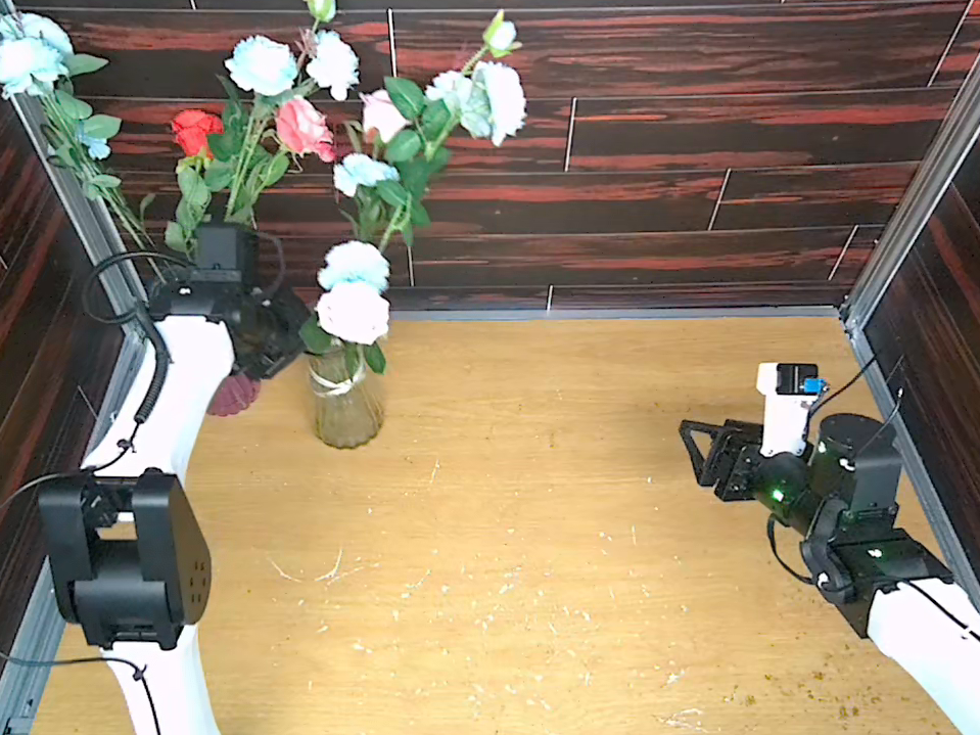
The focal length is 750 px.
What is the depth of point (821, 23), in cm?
88.2
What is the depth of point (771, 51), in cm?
90.8
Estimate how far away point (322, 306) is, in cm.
67.1
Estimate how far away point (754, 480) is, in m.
0.729
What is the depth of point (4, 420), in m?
0.915
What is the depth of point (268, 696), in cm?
85.4
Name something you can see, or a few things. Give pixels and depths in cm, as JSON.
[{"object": "white flower spray", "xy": [32, 54], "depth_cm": 80.7}]
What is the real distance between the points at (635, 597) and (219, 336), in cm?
58.8
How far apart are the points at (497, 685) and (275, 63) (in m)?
0.740
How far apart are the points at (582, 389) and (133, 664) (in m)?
0.735
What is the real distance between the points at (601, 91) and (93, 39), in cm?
62.1
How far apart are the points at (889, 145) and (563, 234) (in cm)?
45.1
